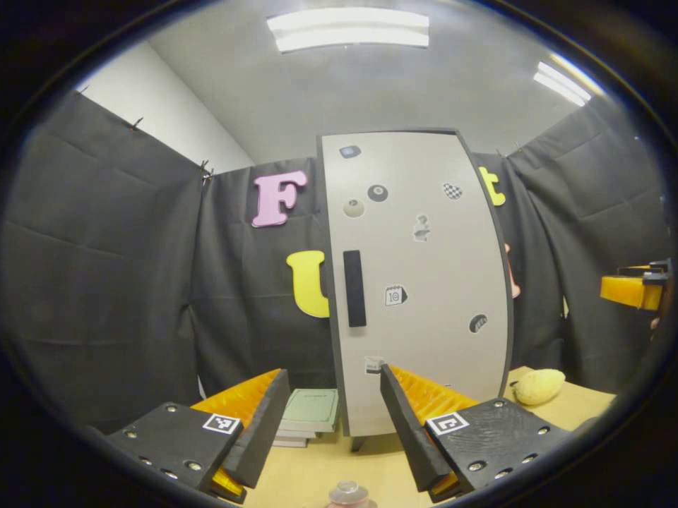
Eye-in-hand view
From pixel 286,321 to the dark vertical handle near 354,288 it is 67 cm.
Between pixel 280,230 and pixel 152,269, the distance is 67 cm.
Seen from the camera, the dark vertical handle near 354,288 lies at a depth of 41 cm.
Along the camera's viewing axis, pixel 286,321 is 96 cm out.
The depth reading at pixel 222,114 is 174 cm.
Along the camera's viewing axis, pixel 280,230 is 109 cm out.
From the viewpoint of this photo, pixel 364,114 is 200 cm away.
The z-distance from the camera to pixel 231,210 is 113 cm.
